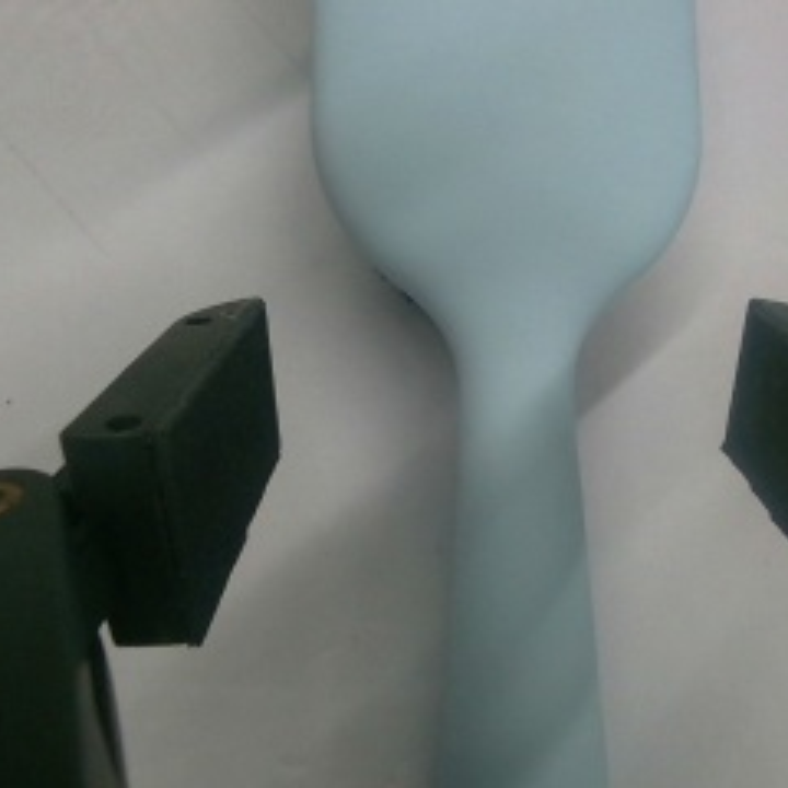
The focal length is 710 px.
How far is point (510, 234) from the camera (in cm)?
10.9
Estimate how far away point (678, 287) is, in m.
0.157
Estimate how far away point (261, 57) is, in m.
0.158
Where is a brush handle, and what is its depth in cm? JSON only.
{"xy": [520, 727], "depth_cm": 10.3}
